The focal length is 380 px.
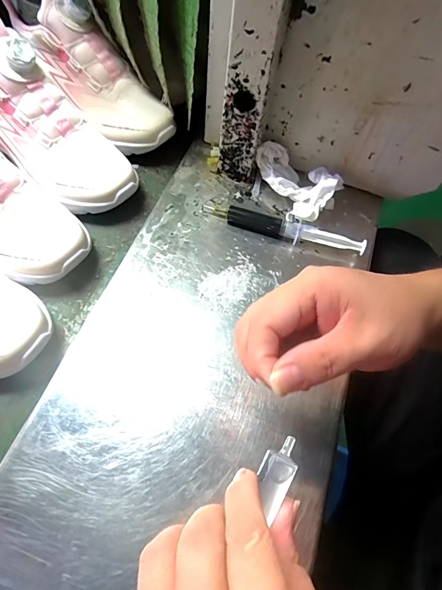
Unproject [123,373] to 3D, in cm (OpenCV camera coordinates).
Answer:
(-8.2, 6.6, 32.2)

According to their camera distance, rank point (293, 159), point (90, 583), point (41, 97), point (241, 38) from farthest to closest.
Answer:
1. point (293, 159)
2. point (41, 97)
3. point (241, 38)
4. point (90, 583)

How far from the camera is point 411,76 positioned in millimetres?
328

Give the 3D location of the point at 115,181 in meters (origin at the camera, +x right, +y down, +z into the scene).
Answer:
(-0.113, -0.121, 0.409)

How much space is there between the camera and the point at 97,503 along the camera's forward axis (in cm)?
27.4

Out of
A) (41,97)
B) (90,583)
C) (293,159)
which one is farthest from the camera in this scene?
(293,159)

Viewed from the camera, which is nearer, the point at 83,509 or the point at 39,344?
the point at 83,509

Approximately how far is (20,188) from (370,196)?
0.373 m

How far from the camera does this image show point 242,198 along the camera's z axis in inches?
16.79

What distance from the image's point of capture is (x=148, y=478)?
0.933 feet

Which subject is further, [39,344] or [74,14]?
[74,14]

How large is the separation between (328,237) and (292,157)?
0.113m

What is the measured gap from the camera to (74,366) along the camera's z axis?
0.322 meters

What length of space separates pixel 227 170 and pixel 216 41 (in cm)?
12.4

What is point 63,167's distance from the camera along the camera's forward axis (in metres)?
0.401

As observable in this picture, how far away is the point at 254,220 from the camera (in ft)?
1.305

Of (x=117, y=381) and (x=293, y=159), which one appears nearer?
(x=117, y=381)

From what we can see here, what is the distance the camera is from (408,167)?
1.308 ft

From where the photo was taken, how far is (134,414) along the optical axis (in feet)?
1.006

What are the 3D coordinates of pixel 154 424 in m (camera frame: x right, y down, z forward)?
(-0.053, 0.103, 0.303)

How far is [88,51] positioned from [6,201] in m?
0.200

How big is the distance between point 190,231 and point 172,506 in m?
0.251

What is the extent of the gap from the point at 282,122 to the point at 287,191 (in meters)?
0.072
